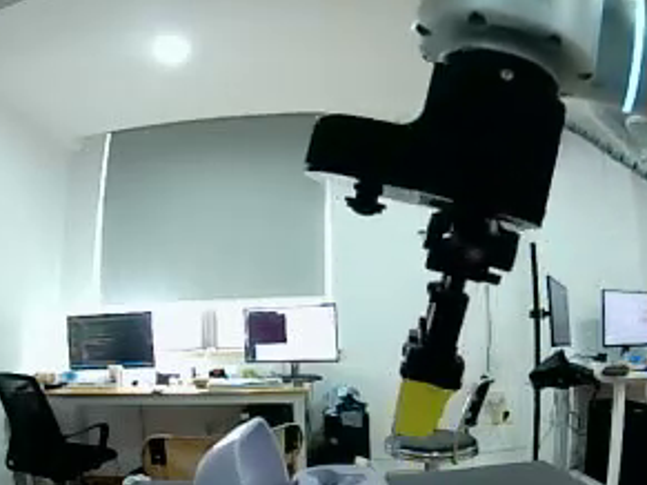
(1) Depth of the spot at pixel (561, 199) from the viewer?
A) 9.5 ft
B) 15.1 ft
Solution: A
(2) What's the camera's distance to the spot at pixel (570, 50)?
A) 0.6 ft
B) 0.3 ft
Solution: A
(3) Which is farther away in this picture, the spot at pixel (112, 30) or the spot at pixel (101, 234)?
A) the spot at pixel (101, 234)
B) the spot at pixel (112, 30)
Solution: A
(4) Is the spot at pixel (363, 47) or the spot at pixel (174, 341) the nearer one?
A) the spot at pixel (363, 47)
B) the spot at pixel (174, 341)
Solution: A
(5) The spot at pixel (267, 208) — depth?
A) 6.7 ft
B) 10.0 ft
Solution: B
